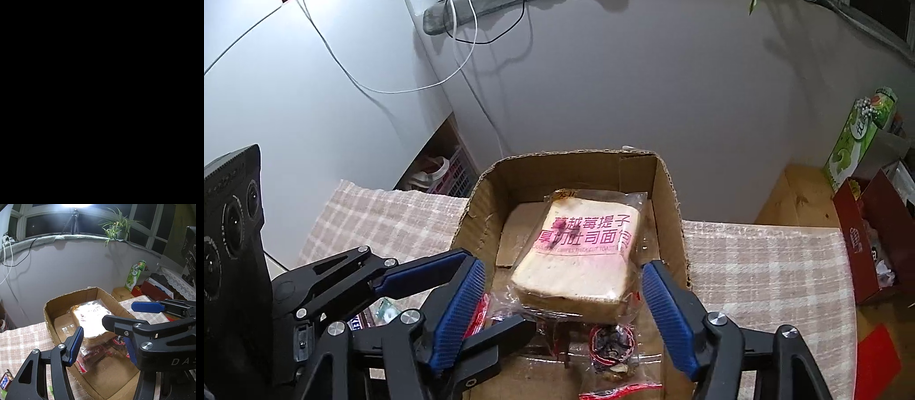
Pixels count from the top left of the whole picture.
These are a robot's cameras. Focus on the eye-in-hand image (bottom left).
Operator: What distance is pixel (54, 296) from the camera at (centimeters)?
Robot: ~60.2 cm.
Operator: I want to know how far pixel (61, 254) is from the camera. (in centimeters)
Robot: ~45.2 cm.
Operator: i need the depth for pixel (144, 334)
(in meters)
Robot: ~0.056 m.
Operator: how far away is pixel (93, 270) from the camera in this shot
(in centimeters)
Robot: ~62.4 cm.
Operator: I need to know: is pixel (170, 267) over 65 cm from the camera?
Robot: Yes.
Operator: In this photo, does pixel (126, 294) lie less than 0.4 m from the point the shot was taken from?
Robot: No.
